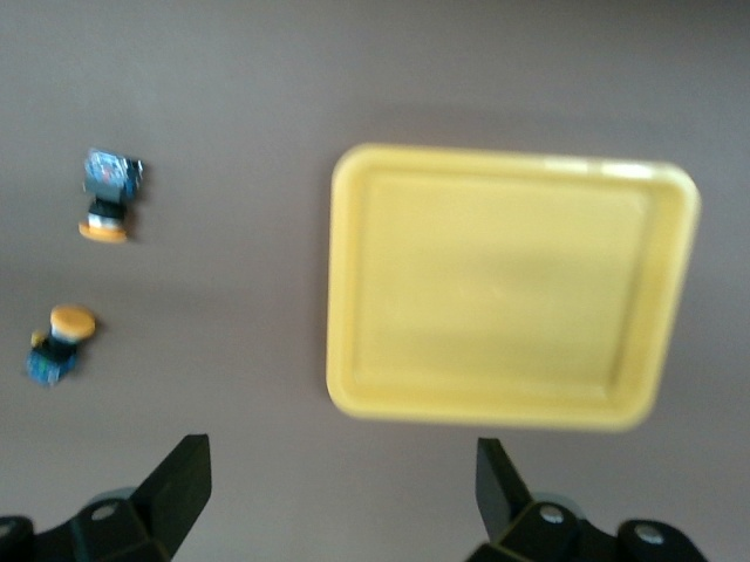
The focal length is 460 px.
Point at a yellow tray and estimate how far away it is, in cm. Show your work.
Location: (504, 292)
Edges: (329, 278), (677, 300)
Size in the image = √((677 - 329)² + (300 - 278)²) = 349 px
True size ≈ 33.7 cm
Distance from the camera = focal length · true size / size in the image = 460 · 33.7 / 349 = 44.4 cm
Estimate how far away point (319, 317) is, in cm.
46.5
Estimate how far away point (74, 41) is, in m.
0.402
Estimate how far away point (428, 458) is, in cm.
50.5
